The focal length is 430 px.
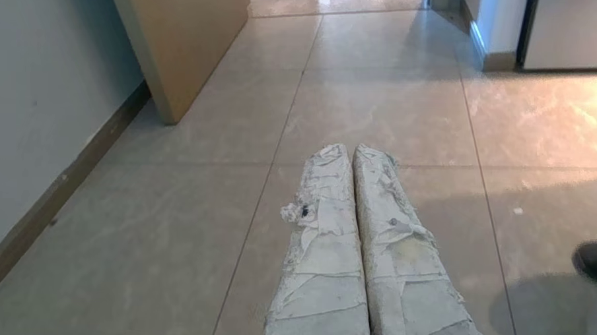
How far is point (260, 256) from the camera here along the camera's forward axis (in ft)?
3.394

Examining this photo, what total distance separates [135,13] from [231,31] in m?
0.795

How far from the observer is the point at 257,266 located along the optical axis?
101.4 cm

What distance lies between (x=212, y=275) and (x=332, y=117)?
2.321ft

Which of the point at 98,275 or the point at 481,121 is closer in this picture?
the point at 98,275

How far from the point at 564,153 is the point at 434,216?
46.5 cm

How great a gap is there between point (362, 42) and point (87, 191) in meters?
1.260

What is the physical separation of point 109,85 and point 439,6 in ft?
5.063

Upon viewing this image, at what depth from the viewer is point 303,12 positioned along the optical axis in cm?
228.3

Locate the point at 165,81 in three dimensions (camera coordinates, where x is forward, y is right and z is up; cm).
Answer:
(146.6, -44.9, 28.8)

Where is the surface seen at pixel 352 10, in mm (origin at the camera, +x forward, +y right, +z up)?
(2234, 275, 810)

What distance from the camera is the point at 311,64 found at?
1.801m

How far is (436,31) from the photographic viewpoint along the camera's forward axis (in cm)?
191.2

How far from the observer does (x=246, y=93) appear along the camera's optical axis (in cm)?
167.3

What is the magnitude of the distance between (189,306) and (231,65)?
1196mm

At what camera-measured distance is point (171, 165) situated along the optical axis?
4.510 feet

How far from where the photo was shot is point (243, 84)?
173.5 cm

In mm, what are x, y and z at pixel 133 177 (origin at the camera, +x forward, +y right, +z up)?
(1349, -517, -34)

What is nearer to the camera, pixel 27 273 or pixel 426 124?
pixel 27 273

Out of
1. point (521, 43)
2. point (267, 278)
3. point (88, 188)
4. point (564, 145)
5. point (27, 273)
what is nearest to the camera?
point (267, 278)

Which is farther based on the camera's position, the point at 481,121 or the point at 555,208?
the point at 481,121

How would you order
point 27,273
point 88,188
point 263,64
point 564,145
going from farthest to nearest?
point 263,64 → point 88,188 → point 564,145 → point 27,273

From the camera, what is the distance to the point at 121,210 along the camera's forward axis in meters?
1.232
